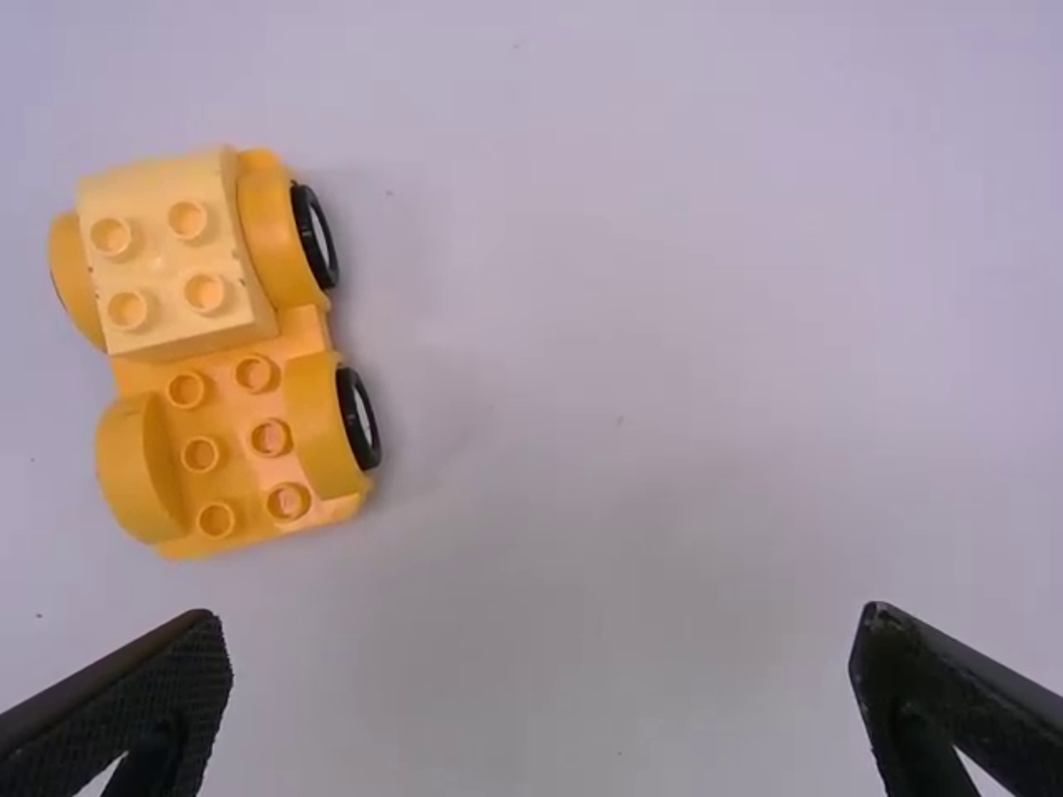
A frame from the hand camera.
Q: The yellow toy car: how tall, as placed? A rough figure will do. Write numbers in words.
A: Four centimetres
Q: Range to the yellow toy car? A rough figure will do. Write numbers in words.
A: Sixteen centimetres
